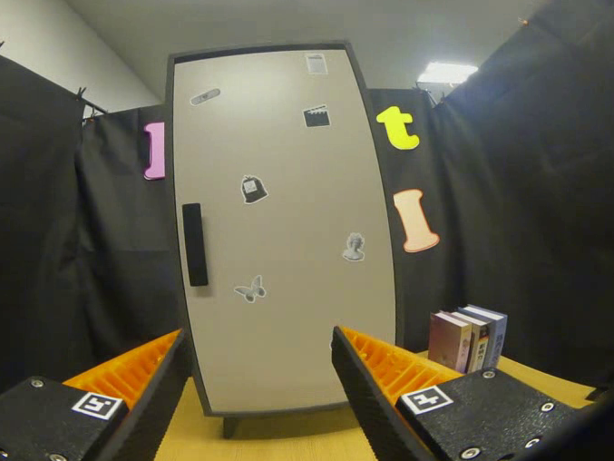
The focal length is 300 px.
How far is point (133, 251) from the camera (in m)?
1.174
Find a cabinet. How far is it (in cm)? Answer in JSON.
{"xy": [279, 231], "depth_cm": 47.5}
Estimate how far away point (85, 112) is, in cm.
141.5
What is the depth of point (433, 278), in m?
1.172
